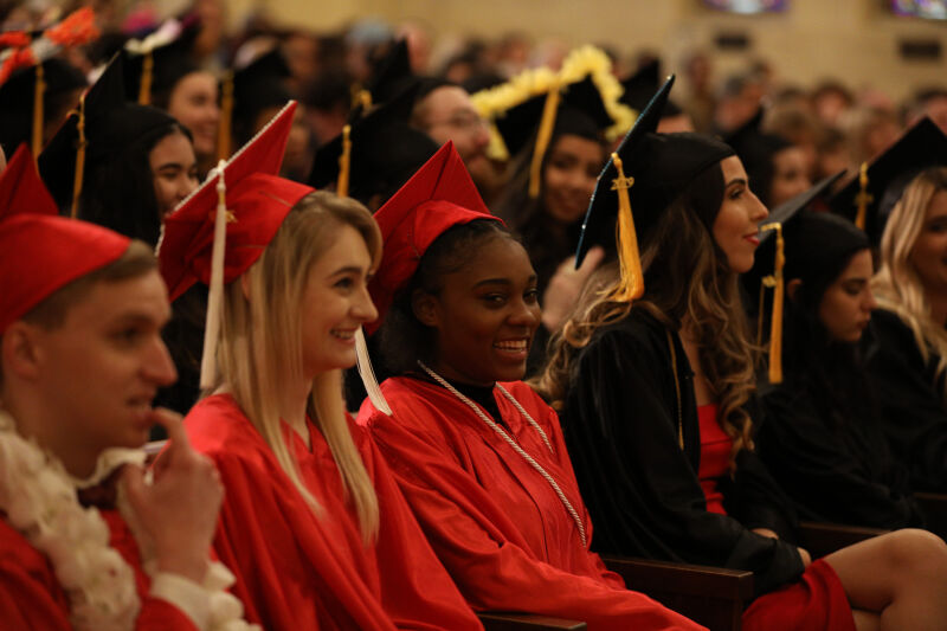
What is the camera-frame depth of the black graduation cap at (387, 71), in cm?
1100.7
